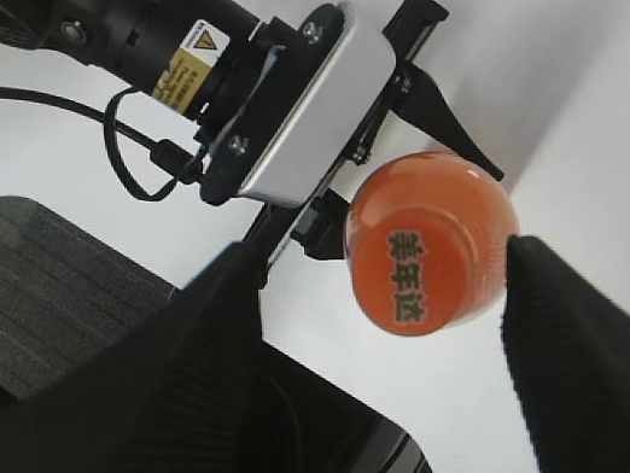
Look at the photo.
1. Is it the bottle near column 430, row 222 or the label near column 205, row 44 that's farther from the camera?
The label.
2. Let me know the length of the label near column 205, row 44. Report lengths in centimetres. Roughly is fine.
4 cm.
